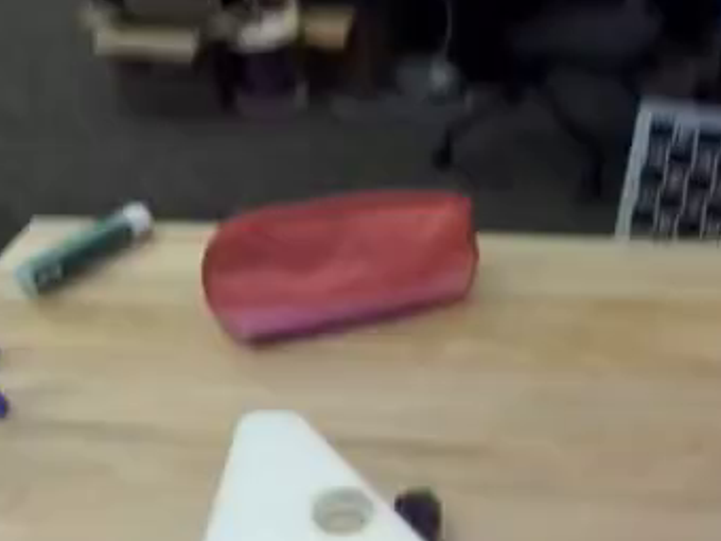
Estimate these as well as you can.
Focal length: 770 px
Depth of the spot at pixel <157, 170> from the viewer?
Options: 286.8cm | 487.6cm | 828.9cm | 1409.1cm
286.8cm

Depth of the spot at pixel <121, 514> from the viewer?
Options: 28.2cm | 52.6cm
52.6cm

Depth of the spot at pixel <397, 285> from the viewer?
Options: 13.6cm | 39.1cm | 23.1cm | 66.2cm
66.2cm

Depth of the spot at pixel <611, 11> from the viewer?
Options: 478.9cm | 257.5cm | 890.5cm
257.5cm

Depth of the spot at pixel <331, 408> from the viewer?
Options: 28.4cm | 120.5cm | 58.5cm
58.5cm

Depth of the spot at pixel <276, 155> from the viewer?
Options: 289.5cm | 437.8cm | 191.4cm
289.5cm

